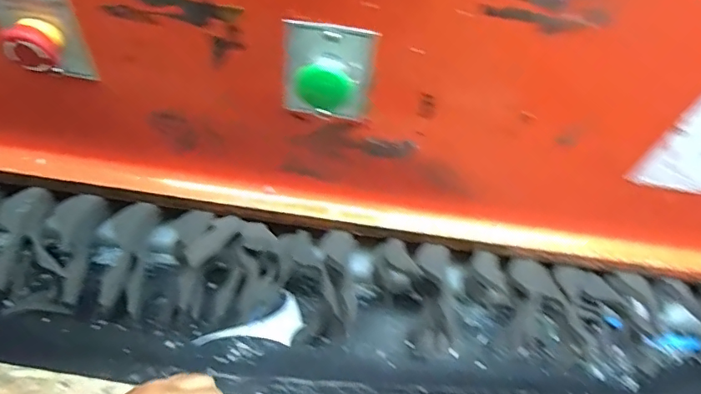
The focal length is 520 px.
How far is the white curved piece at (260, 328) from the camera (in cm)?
55.3
